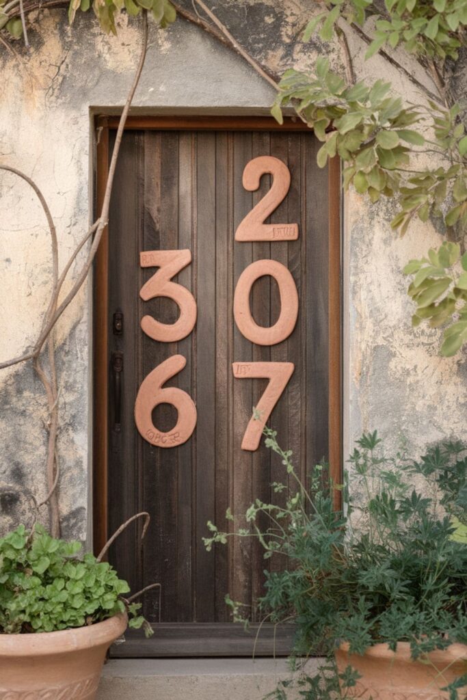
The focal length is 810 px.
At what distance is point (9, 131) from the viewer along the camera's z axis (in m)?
3.04

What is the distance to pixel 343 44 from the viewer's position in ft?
9.98

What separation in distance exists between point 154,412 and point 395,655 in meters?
1.35

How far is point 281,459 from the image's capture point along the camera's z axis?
3287mm

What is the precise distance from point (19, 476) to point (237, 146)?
1553mm

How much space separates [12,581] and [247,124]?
192 centimetres

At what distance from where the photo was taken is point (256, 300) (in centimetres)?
330

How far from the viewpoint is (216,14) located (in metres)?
3.08

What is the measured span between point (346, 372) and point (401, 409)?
25 centimetres

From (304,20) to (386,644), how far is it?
7.34 feet

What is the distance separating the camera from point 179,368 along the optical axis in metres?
3.26

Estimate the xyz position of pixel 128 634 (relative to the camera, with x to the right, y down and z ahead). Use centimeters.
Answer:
(-42, 114, 324)

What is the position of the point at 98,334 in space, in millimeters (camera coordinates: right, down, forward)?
(-534, -61, 3207)

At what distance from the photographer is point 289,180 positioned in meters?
3.29

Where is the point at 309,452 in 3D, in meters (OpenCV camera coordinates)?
(0.31, 0.41, 3.28)

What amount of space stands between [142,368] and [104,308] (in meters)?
0.28

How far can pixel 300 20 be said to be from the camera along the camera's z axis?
308 cm

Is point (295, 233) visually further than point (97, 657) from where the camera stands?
Yes

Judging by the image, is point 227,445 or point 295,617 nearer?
point 295,617

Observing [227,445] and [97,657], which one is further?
[227,445]

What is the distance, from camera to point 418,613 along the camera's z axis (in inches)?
94.6
